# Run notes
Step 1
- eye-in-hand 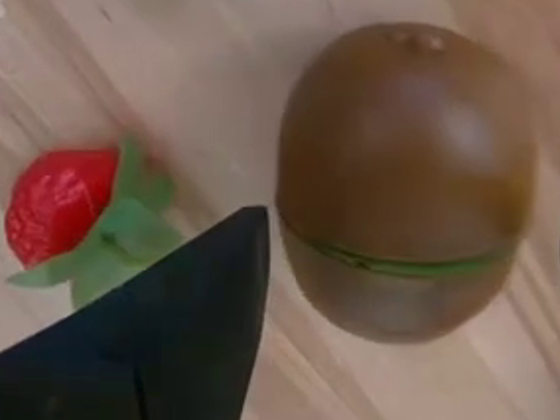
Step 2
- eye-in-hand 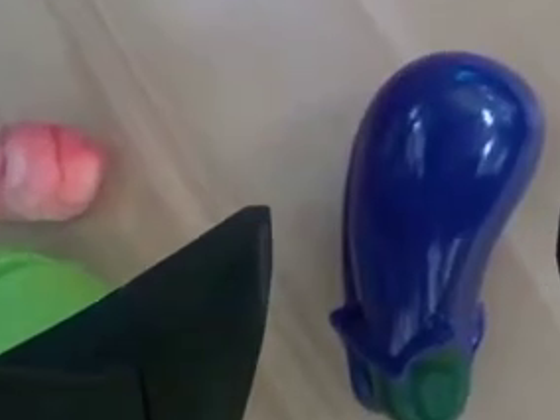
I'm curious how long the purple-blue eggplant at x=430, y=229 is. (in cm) 7.1 centimetres
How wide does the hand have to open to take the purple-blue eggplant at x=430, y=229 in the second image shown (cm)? 2.9 centimetres
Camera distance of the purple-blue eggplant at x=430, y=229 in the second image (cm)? 11.4 centimetres
